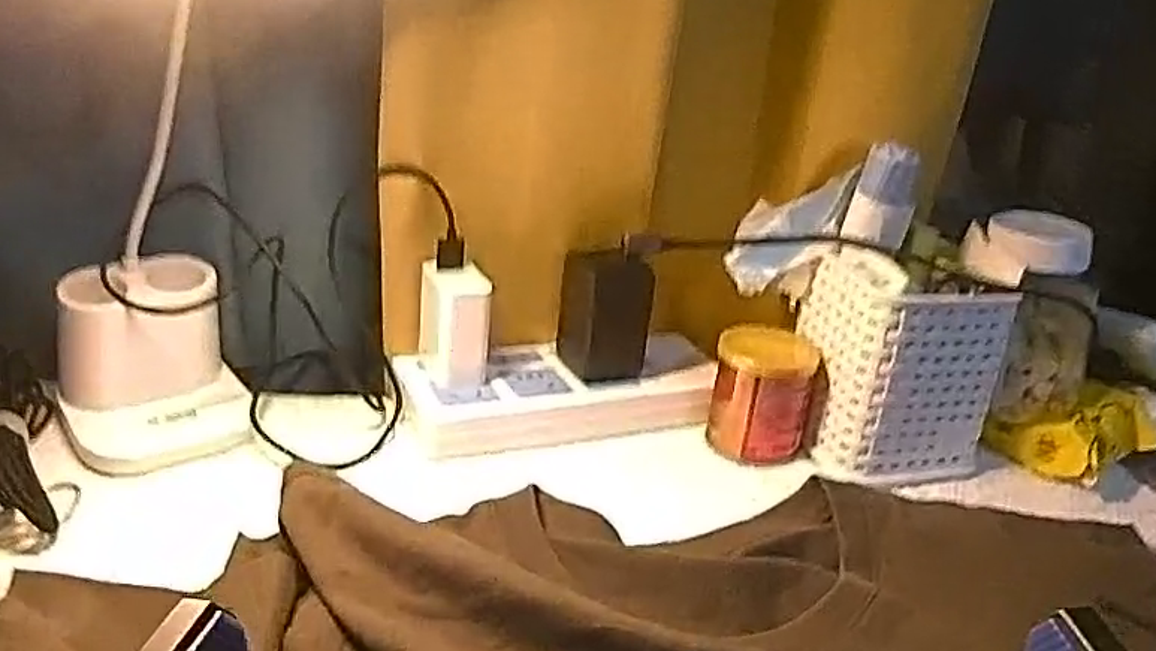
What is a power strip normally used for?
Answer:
It lets several electrical devices be powered from one wall outlet.
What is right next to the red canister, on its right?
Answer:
A white basket with small holes is right next to it.
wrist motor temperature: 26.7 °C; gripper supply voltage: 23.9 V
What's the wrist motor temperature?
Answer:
26.7 °C
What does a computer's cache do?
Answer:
It keeps frequently used data close at hand so it can be accessed faster.
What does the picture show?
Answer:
A cluttered white tabletop with a brown garment in front, and a lamp, plugged-in chargers, a small canister and a filled basket behind it, against dark and yellow curtain-like fabric.
Judging by the image, how wide do you think the red tin at column 761, row 397 is?
Answer:
About 5.6 cm.
how far apart the power strip at column 557, row 397 and the white perforated basket at column 907, row 382
Answer:
About 18.7 cm.
